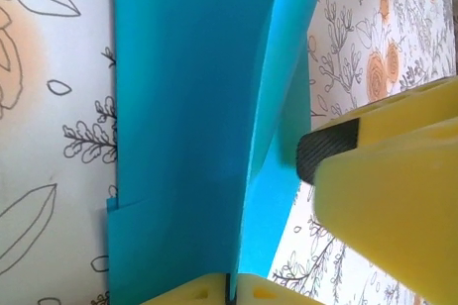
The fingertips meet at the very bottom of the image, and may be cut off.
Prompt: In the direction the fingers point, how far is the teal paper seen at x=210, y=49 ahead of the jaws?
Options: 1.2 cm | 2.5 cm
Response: 2.5 cm

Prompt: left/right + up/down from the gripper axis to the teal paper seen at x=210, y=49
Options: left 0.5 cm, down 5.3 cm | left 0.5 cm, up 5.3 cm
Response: left 0.5 cm, up 5.3 cm

